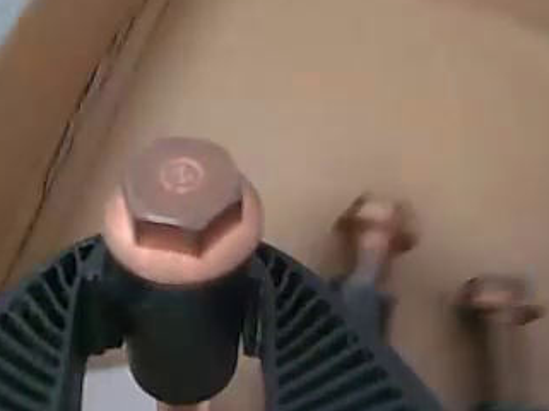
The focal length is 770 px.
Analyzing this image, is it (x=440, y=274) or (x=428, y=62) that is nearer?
(x=440, y=274)

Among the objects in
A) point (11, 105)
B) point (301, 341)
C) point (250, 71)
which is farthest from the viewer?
point (250, 71)

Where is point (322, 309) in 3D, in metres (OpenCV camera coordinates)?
(0.007, 0.015, 0.112)

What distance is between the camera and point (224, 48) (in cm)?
24.6

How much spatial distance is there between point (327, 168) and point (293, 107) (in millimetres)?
23

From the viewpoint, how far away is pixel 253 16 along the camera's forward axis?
254 mm

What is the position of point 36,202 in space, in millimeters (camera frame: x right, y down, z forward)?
(-66, -1, 212)

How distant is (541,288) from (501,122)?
0.055 meters

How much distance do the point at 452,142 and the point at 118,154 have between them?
0.104m

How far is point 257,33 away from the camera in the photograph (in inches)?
9.88

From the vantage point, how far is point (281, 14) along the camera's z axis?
256 millimetres

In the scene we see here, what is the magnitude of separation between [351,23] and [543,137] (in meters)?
0.072

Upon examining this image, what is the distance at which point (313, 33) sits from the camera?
255 millimetres

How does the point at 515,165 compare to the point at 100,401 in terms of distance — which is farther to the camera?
the point at 515,165

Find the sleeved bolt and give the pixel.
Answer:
(185, 201)

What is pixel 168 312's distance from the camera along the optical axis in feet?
0.370

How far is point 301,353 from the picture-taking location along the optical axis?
105 mm

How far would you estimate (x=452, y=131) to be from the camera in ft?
0.812
